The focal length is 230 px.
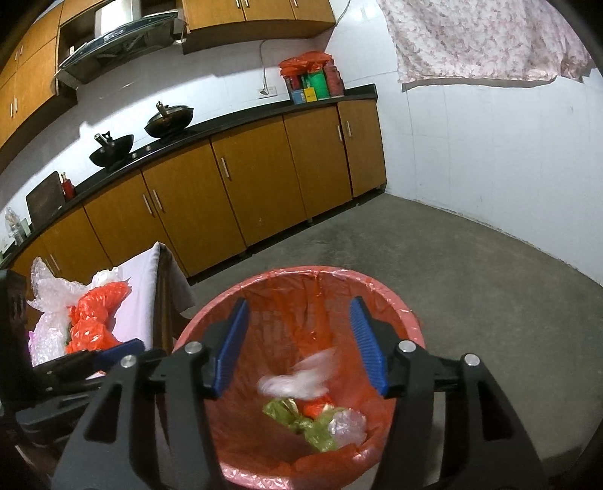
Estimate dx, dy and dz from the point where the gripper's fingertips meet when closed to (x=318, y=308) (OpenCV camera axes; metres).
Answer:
(0.026, 0.056, 0.206)

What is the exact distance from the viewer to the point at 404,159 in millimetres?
1410

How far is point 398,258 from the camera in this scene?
1.046 metres

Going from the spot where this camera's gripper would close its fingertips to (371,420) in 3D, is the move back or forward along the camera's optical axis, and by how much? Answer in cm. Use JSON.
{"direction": "forward", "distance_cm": 9.8}

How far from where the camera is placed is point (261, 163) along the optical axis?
117.9 cm

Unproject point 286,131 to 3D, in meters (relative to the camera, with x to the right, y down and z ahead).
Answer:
(-0.078, -0.633, 1.173)

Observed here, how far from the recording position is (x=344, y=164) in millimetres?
1430

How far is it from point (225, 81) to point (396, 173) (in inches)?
56.92

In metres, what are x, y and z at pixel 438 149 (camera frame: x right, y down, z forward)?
(0.840, -0.585, 1.138)

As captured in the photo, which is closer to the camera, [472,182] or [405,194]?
[472,182]

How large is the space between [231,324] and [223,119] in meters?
1.750

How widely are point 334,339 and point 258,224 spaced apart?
103.7 cm

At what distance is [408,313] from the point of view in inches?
8.42

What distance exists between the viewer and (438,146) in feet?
3.694

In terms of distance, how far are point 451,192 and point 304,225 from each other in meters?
0.993

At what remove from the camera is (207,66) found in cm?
122.2

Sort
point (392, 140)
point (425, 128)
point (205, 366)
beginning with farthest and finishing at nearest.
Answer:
point (392, 140) > point (425, 128) > point (205, 366)

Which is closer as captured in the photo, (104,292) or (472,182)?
(104,292)

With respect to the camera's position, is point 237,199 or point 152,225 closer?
point 152,225

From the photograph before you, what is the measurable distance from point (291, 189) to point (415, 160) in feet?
2.818

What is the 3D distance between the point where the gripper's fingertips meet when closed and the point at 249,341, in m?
0.246

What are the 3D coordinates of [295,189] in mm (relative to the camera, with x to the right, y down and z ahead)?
(-30, -333, 1335)

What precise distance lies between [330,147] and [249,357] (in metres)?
1.300

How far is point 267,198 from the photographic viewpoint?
127.2cm

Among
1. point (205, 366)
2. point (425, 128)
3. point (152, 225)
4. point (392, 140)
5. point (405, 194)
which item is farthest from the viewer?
point (405, 194)

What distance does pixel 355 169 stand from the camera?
58.35 inches

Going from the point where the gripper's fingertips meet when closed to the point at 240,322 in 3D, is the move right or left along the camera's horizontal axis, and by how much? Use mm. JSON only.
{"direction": "left", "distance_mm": 27}
